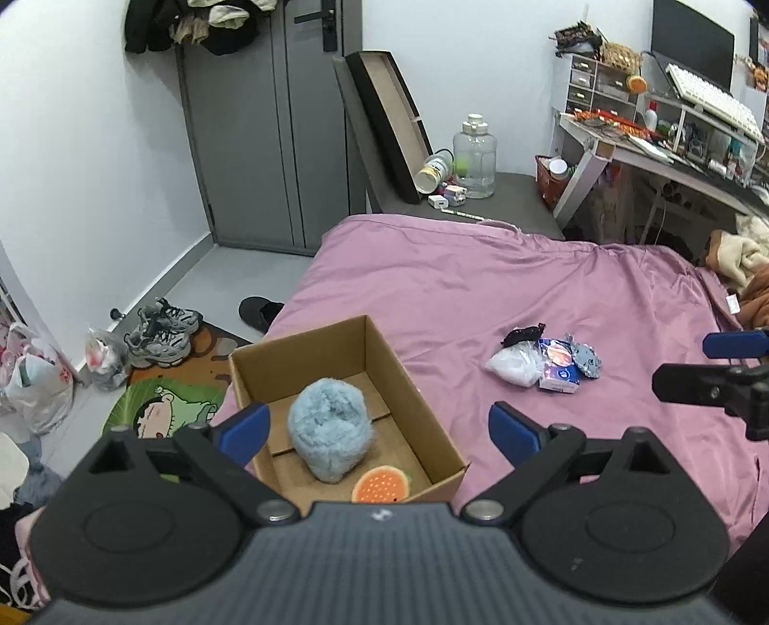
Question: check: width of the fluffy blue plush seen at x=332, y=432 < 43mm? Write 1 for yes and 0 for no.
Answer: 0

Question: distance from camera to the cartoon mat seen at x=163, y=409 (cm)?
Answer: about 92.8cm

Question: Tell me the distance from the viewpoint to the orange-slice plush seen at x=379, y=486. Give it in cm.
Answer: about 31.2cm

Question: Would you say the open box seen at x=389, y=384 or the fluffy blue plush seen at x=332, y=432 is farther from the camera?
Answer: the open box

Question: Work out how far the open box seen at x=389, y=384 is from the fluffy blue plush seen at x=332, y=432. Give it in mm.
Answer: about 91mm

